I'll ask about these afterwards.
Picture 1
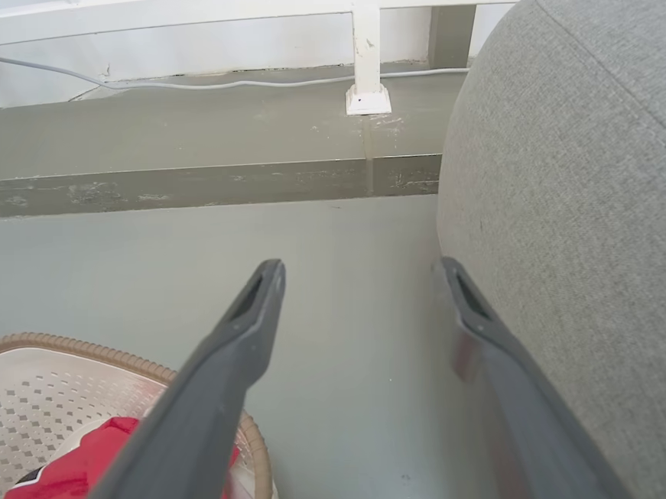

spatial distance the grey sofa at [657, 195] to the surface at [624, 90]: 2 in.
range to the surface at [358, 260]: 20 in.
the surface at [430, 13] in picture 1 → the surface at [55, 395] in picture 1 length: 32 in.
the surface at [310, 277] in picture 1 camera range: 19 in.
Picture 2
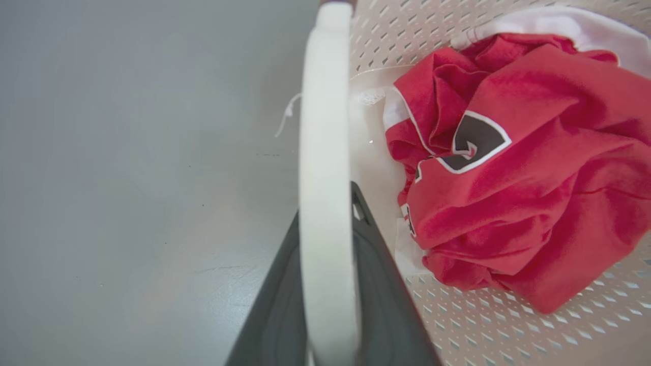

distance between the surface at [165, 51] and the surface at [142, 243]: 6 in.
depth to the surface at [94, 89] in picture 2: 7 in.
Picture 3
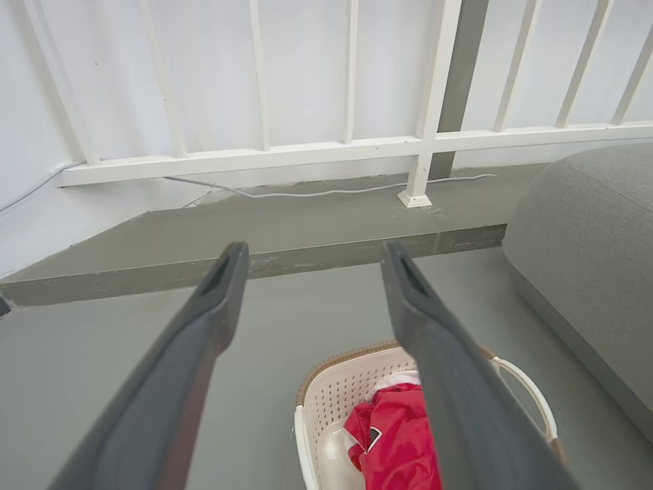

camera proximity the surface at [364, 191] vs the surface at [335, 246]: The surface at [335, 246].
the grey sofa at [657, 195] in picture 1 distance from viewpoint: 5 in.
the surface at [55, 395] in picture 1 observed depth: 12 in.
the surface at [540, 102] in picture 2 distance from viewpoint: 5 in.
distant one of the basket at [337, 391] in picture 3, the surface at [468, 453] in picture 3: The basket at [337, 391] in picture 3.
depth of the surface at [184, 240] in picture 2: 8 in.
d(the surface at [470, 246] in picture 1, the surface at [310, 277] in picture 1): 11 in.
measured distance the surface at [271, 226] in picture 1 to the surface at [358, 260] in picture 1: 6 in.
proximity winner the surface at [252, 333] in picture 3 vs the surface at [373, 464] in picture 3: The surface at [373, 464] in picture 3.
